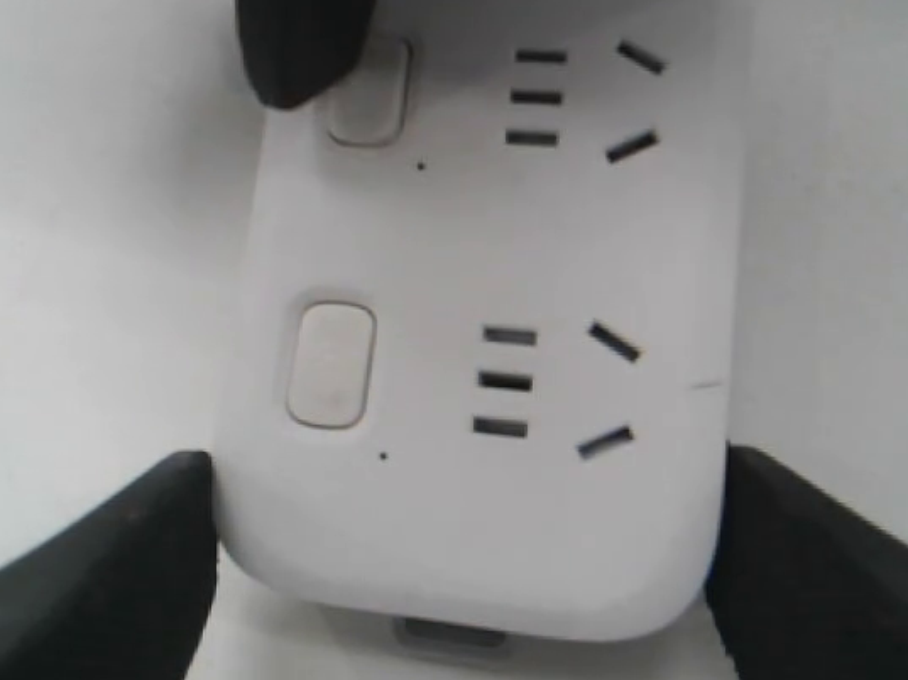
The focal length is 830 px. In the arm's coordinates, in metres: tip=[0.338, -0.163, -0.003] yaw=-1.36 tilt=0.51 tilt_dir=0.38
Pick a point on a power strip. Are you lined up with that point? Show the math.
Power strip: at (479, 496)
Where the gripper would land: (468, 543)
Gap right in the picture: about 0.003 m
Gap up in the picture: about 0.008 m
Picture right, in the arm's axes = (cos(yaw), sin(yaw)) = (cos(-1.36), sin(-1.36)) = (0.209, -0.978)
Picture up, in the arm's axes = (-sin(yaw), cos(yaw)) = (0.978, 0.209)
Move = gap right * picture right + gap up * picture up = 0.003 * (0.209, -0.978) + 0.008 * (0.978, 0.209) = (0.008, -0.001) m
Target = tip + move = (0.338, -0.163) + (0.008, -0.001) = (0.346, -0.164) m
Length of the move = sqrt(0.008^2 + (-0.001)^2) = 0.008 m
Lined up (within 0.02 m)? 0.008 < 0.02, so yes
